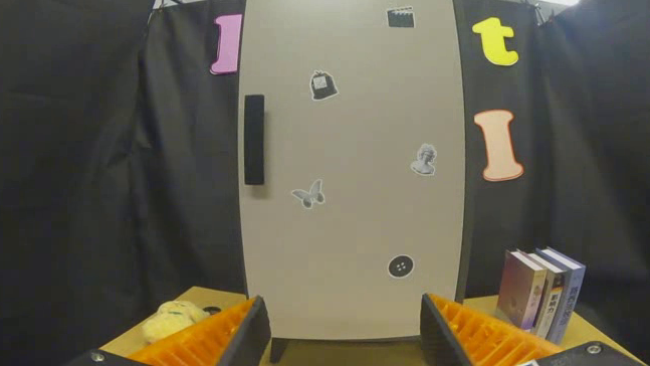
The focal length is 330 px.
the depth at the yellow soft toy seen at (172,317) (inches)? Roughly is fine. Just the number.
25
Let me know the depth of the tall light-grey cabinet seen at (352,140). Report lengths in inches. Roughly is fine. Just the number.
20
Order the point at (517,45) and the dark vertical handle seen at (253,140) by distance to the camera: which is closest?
dark vertical handle seen at (253,140)
